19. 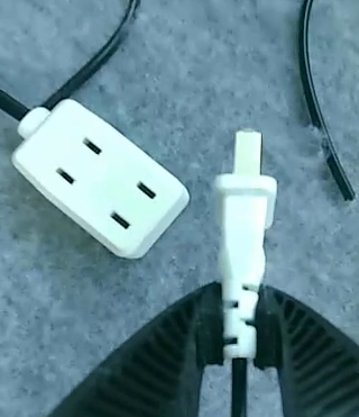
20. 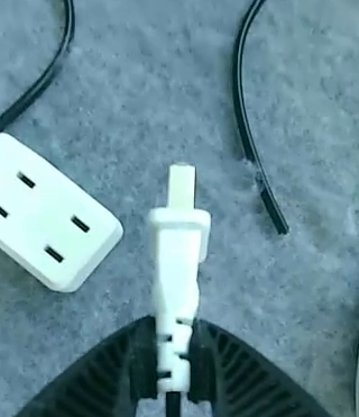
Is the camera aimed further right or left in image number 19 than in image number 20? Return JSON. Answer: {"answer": "left"}
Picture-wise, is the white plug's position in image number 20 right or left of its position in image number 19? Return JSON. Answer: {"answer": "left"}
